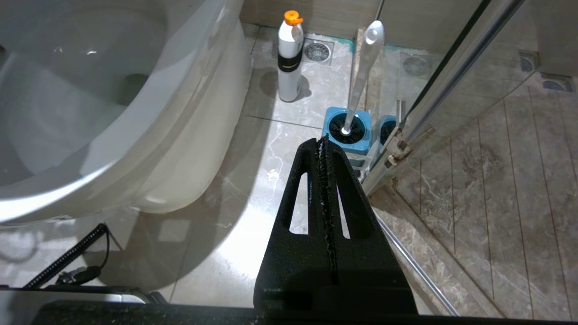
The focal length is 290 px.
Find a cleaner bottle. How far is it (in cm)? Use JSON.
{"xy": [289, 56], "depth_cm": 69.0}
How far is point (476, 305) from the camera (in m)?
0.60
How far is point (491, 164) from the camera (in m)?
0.76
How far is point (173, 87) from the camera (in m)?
0.38
